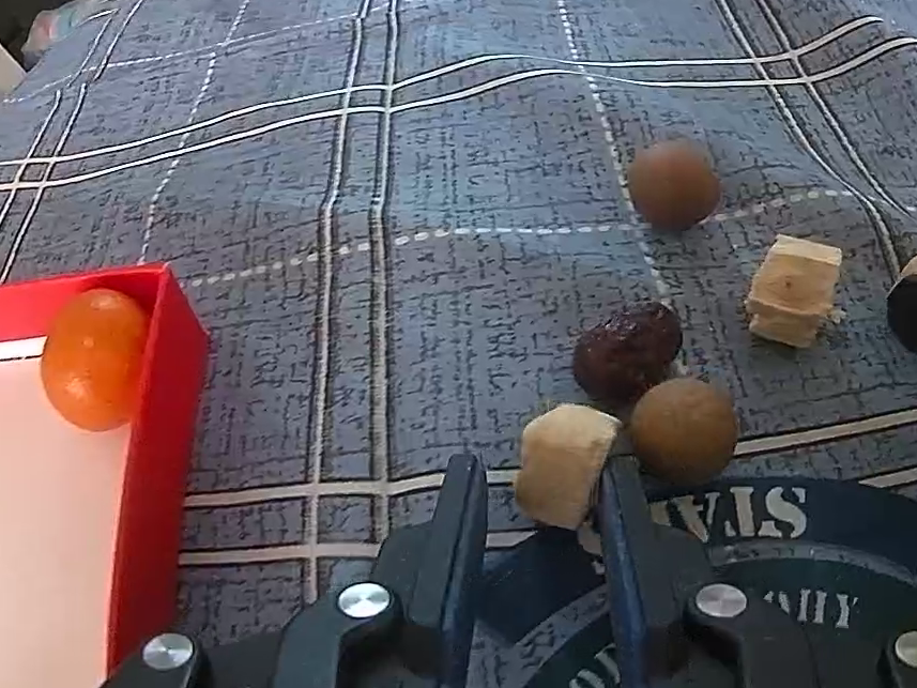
The brown ball at column 683, row 428 has a width of 0.8 in.
The brown ball at column 683, row 428 appears at a camera distance of 4.8 in.
